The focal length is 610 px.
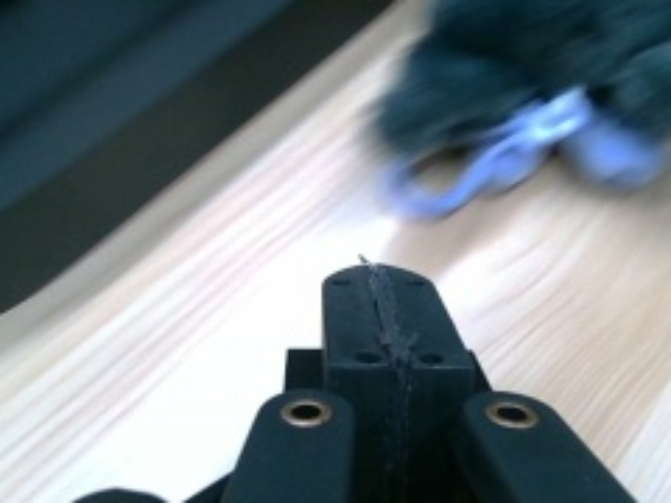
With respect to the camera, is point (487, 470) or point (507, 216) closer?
point (487, 470)

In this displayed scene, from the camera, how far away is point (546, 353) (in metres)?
0.142

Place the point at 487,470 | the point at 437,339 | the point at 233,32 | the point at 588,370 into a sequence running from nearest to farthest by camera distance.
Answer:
the point at 487,470 < the point at 437,339 < the point at 588,370 < the point at 233,32

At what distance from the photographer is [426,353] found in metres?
0.082

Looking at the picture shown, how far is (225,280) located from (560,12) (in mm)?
110

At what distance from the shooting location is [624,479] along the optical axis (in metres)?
0.124

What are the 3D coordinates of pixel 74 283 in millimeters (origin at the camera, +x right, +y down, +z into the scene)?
(-73, 9, 167)

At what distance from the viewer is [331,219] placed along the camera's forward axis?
0.173 meters

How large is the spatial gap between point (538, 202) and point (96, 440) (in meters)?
0.130

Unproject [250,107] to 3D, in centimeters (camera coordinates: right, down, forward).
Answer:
(-2.8, -4.6, 19.7)

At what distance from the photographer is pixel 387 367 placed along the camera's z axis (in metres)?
0.078

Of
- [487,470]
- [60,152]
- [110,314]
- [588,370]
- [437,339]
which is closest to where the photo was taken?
[487,470]

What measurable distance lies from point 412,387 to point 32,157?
17.0cm

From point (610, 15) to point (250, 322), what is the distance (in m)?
0.120

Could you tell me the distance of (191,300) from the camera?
16.0 cm

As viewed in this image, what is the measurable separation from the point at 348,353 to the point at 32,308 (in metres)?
0.118

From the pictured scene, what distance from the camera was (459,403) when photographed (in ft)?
0.257

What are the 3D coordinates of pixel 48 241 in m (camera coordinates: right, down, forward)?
(-0.077, -0.003, 0.161)

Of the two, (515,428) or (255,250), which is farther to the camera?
(255,250)

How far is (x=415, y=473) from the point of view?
0.258ft

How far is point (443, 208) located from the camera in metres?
0.172

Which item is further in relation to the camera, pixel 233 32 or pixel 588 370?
pixel 233 32

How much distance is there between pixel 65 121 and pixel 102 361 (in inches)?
3.85
